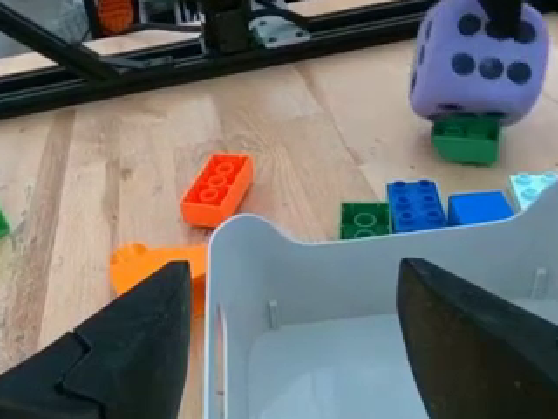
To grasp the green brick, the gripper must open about 5 centimeters.
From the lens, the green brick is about 41 centimeters away.
